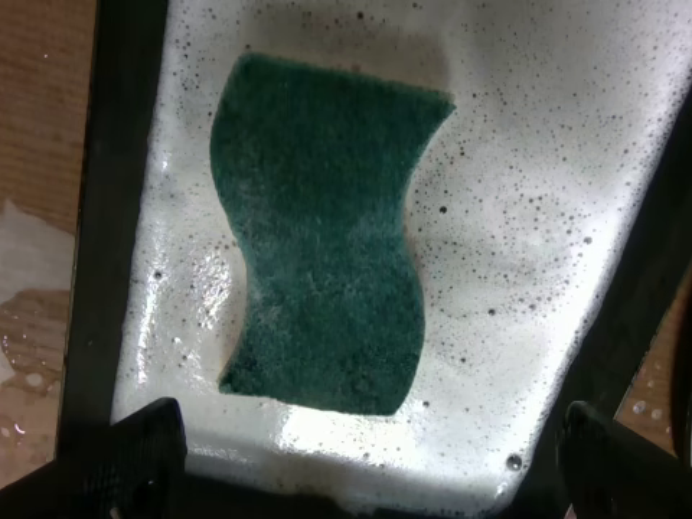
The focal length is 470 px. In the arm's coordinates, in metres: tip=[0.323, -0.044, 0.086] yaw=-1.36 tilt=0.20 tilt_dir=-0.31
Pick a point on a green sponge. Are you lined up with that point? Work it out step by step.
Green sponge: pixel (327, 247)
Spot straight below the gripper: (349, 287)
Gap right in the image ≈ -0.008 m
Gap up in the image ≈ 0.016 m
Image right, in the arm's axes = (cos(yaw), sin(yaw)) = (cos(-1.36), sin(-1.36)) = (0.209, -0.978)
Image up, in the arm's axes = (-sin(yaw), cos(yaw)) = (0.978, 0.209)
Move = gap right × image right + gap up × image up = -0.008 × (0.209, -0.978) + 0.016 × (0.978, 0.209) = (0.014, 0.011) m
Goal = tip + move = (0.323, -0.044) + (0.014, 0.011) = (0.337, -0.033) m
Distance to move = √(0.014² + 0.011²) = 0.018 m
Lined up (within 0.02 m)? 0.018 < 0.02, so yes
